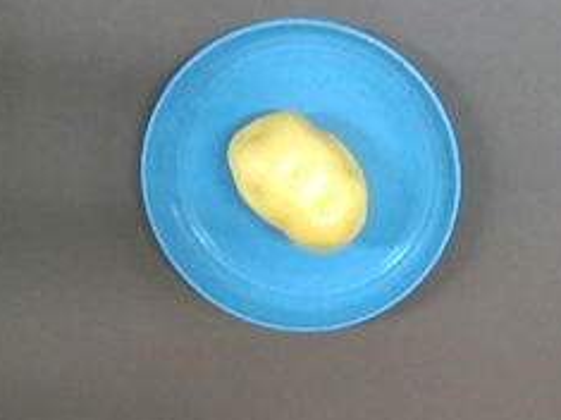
Which one is physically more compact, the potato at (297, 177) or the blue plate at (399, 225)?
Answer:
the potato
What horizontal direction, left or right, takes the potato at (297, 177) to the blue plate at (399, 225) in this picture?
Answer:
right
